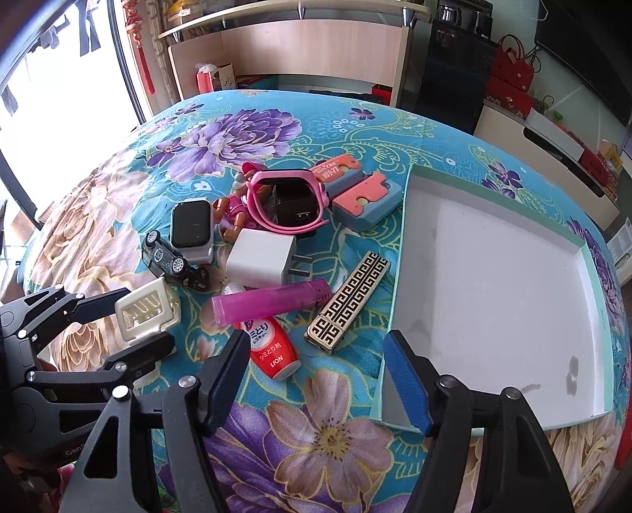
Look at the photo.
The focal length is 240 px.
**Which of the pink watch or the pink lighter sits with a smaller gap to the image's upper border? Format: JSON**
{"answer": "the pink watch"}

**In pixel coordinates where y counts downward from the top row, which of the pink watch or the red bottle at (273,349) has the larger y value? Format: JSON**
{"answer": "the red bottle"}

